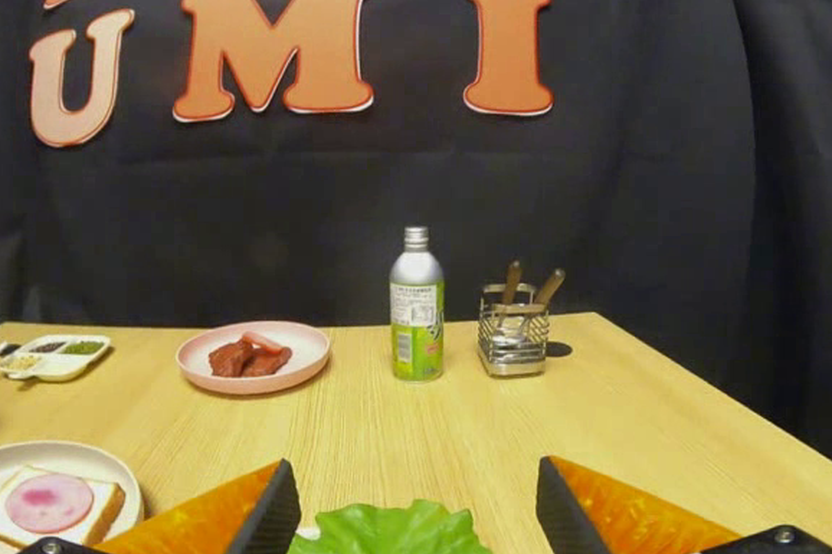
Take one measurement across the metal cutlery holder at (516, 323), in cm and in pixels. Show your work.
Actual size ≈ 8.5 cm
Opposite edges: (478, 330), (549, 330)
Size in the image = 549 - 478 = 71 px
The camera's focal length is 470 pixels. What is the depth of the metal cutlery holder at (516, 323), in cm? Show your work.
Distance = focal length · actual size / size in the image = 470 · 8.5 / 71 = 56.3 cm
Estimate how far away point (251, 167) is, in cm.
78.1
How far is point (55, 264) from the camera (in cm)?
83.8
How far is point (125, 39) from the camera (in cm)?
69.8
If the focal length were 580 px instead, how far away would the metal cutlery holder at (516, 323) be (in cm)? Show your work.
Distance = focal length · actual size / size in the image = 580 · 8.5 / 71 = 69.4 cm
